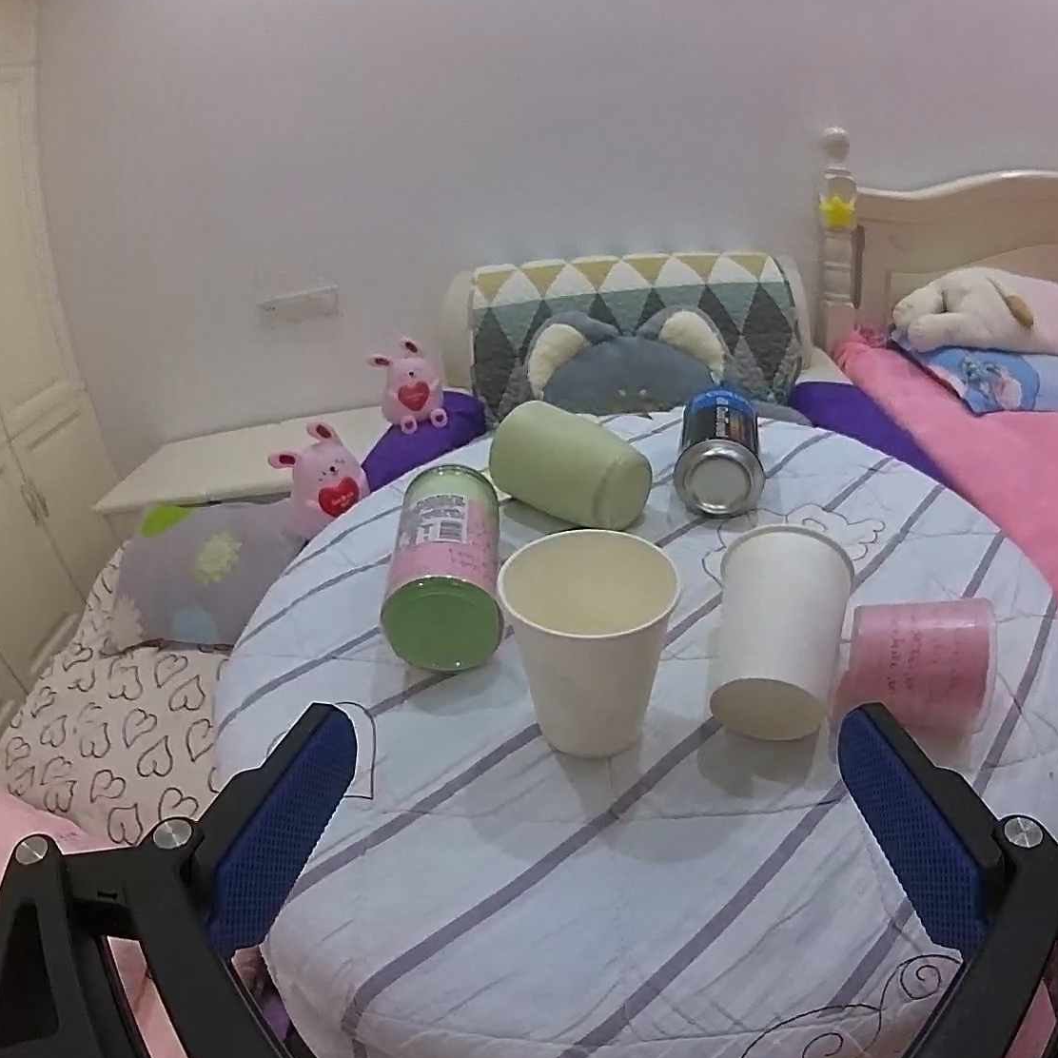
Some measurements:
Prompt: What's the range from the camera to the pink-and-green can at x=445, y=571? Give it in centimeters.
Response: 28.5 centimeters

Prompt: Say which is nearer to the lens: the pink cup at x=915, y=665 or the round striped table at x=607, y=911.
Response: the round striped table

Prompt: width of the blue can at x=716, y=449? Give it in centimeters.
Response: 5.6 centimeters

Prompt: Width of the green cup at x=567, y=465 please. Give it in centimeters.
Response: 7.8 centimeters

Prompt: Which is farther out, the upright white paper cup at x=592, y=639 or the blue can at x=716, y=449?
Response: the blue can

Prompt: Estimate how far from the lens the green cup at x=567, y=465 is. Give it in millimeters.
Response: 399 millimeters

